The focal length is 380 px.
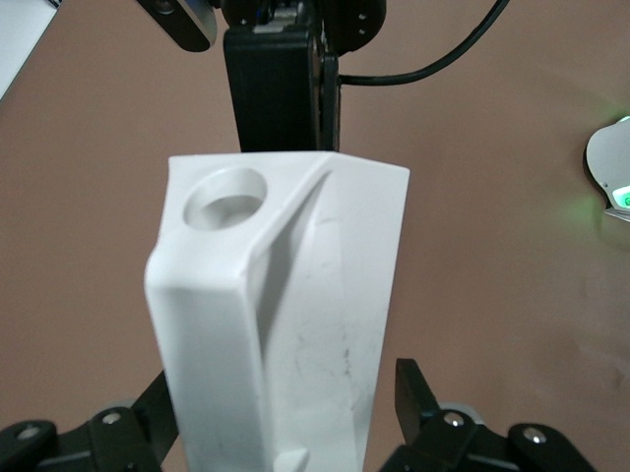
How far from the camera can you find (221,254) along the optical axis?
0.242 feet

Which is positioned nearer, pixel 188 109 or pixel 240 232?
pixel 240 232

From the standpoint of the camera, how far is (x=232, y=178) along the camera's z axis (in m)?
0.084

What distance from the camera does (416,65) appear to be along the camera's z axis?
2.226 feet

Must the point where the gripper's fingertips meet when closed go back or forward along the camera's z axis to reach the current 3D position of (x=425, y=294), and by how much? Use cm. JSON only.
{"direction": "forward", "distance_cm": 41.5}

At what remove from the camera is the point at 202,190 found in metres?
0.082

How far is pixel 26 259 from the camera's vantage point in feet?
1.700

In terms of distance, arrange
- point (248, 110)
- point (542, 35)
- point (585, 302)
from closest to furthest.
point (248, 110) → point (585, 302) → point (542, 35)

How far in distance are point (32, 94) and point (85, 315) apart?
350mm

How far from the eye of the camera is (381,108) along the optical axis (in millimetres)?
647

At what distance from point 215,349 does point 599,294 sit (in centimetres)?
72.6

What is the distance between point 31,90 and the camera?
0.577 meters

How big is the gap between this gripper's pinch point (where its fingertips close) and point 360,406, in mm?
48

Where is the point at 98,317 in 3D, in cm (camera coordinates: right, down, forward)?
(-29.6, 10.4, 51.2)

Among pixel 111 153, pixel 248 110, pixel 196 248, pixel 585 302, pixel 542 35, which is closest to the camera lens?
pixel 196 248

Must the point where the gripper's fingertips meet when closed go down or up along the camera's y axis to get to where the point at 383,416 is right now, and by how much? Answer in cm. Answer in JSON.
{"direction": "down", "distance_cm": 18.4}

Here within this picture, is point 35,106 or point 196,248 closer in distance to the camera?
point 196,248

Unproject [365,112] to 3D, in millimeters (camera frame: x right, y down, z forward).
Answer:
(80, -215, 641)

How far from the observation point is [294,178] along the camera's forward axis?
82 mm

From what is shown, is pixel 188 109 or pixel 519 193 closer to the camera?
pixel 188 109

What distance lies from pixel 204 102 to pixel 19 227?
0.321 m

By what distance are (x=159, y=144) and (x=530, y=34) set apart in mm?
714

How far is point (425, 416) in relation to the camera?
11.4cm

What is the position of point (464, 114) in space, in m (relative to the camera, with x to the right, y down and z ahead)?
(0.256, -0.221, 0.667)

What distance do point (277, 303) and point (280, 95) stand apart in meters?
0.052

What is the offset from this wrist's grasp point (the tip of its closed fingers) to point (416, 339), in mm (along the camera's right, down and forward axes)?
(156, 84, 397)

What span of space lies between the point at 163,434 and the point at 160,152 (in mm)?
531
